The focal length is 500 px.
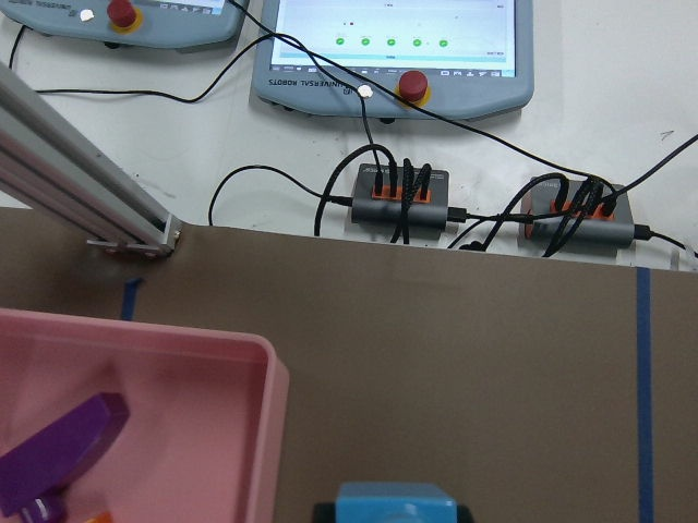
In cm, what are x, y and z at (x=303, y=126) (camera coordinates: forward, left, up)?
(56.5, 5.2, 14.9)

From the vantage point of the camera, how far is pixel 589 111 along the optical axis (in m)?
0.55

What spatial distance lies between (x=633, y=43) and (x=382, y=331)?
45.9 cm

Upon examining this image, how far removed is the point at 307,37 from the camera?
56.0cm

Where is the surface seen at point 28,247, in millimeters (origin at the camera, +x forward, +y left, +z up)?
(425, 272, 10)

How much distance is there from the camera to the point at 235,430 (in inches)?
14.68

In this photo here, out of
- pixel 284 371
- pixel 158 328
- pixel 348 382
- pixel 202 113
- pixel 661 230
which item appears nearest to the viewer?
pixel 158 328

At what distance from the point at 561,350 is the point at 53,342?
394 mm

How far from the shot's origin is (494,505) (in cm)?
35.3

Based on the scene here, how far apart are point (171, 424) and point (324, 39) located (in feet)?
1.39

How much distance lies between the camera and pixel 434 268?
40.2cm

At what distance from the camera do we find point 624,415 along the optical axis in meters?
0.36

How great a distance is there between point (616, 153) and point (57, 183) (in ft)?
1.70

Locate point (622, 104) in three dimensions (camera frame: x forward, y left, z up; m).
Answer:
(0.549, -0.296, 0.170)

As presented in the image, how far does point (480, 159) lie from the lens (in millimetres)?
540

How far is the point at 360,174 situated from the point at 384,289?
0.534ft

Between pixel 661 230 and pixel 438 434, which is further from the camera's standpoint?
pixel 661 230

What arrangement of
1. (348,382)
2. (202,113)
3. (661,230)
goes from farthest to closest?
(202,113) → (661,230) → (348,382)

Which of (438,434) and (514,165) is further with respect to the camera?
(514,165)

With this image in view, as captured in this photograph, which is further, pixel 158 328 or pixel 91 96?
pixel 91 96

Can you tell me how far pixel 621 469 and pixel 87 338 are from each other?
1.294 ft

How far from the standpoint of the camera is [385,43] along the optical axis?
55.2 centimetres

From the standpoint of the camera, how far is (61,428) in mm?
350
